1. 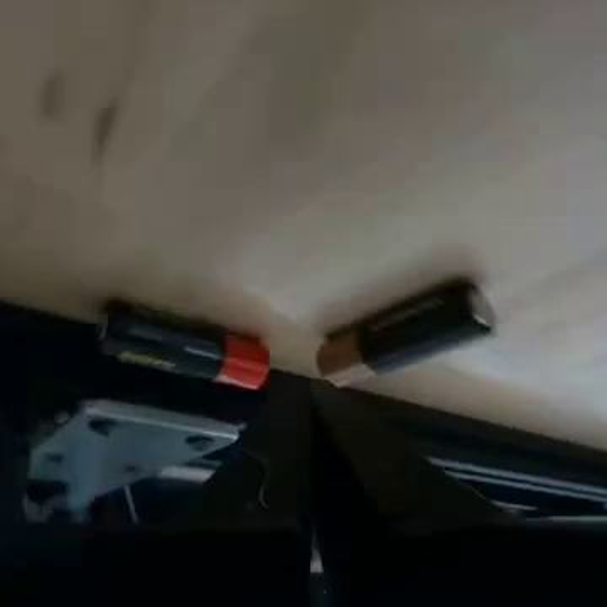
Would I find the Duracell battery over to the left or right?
Right
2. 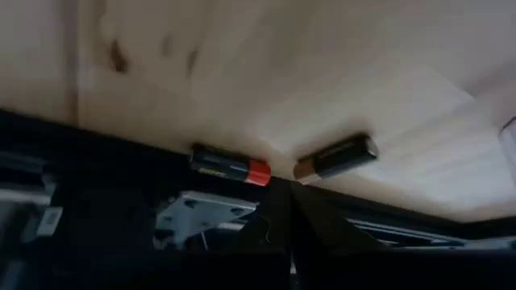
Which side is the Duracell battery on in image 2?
Right
